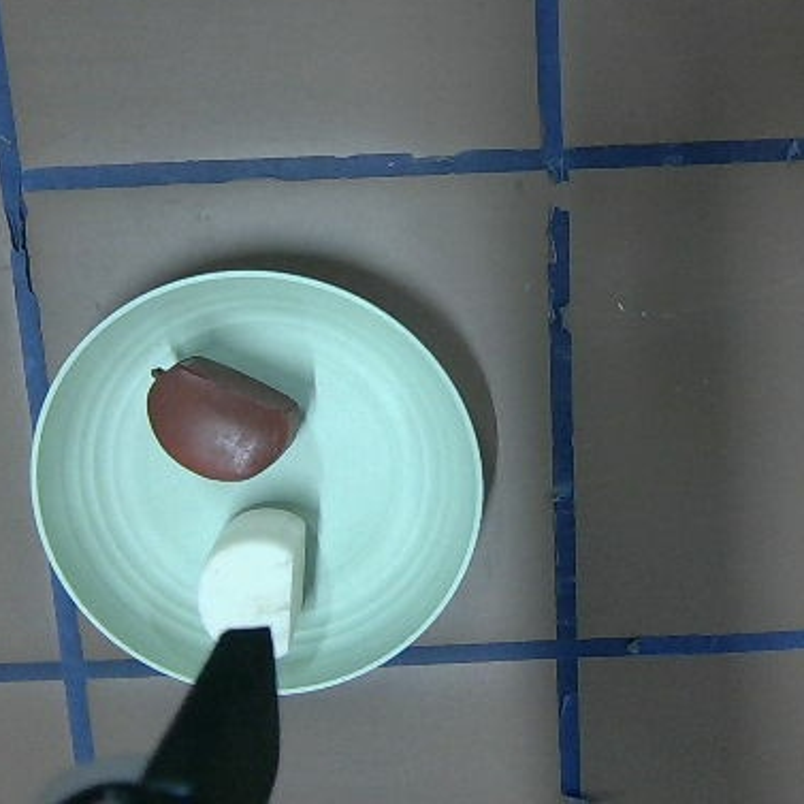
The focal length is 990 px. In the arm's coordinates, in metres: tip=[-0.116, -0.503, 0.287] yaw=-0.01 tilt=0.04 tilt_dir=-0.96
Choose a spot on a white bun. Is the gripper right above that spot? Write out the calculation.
White bun: pixel (254, 574)
Where the gripper would land: (509, 324)
Gap right in the picture ≈ -0.115 m
Gap up in the picture ≈ -0.102 m
Picture right, in the arm's axes = (cos(yaw), sin(yaw)) = (cos(-0.01), sin(-0.01)) = (1.000, -0.010)
Picture up, in the arm's axes = (-sin(yaw), cos(yaw)) = (0.010, 1.000)
Move = gap right × picture right + gap up × picture up = -0.115 × (1.000, -0.010) + (-0.102) × (0.010, 1.000) = (-0.116, -0.101) m
New position = tip + move = (-0.116, -0.503) + (-0.116, -0.101) = (-0.232, -0.604) m
Length of the move = √((-0.116)² + (-0.101)²) = 0.154 m
Lined up (within 0.02 m)? 0.154 ≥ 0.02, so no
